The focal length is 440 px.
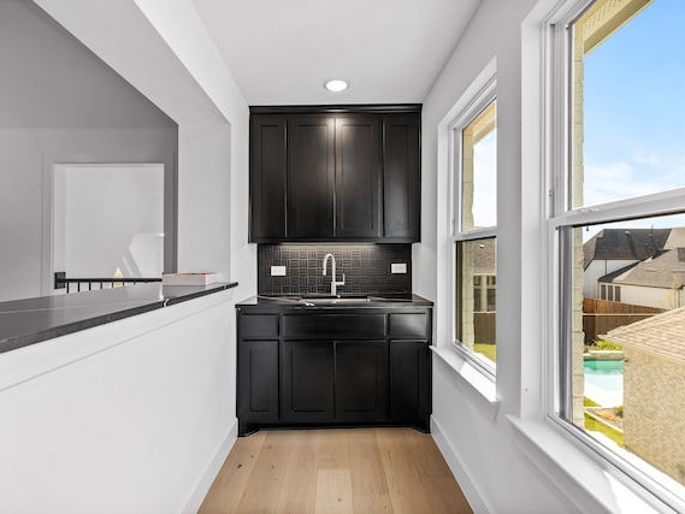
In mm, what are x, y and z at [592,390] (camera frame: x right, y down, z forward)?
(823, 440, 1454)

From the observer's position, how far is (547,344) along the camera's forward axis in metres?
1.69

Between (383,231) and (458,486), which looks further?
(383,231)

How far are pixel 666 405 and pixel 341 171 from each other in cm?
282

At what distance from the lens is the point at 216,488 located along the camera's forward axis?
2.45 metres

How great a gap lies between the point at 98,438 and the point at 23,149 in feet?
11.1

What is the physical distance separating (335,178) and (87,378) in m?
2.64

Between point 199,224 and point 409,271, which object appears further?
point 409,271

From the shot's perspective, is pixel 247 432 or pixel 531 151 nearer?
pixel 531 151

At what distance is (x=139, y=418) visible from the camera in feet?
5.14

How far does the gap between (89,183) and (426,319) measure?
18.5 feet

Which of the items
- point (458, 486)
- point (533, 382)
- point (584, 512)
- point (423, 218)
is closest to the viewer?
point (584, 512)

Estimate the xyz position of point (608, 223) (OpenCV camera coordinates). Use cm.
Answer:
(82, -10, 136)

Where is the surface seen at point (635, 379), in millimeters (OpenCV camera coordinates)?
(814, 342, 1232)

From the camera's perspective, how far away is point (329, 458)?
2835 mm

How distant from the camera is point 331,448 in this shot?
298 centimetres

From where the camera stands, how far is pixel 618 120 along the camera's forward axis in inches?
51.6

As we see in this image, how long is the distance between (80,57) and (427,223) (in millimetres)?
2864

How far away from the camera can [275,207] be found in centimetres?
357

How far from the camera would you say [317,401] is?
3.25 m

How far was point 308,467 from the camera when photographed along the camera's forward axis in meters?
2.71

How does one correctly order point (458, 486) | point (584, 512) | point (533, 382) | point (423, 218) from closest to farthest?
point (584, 512) < point (533, 382) < point (458, 486) < point (423, 218)

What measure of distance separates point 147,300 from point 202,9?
1.48m
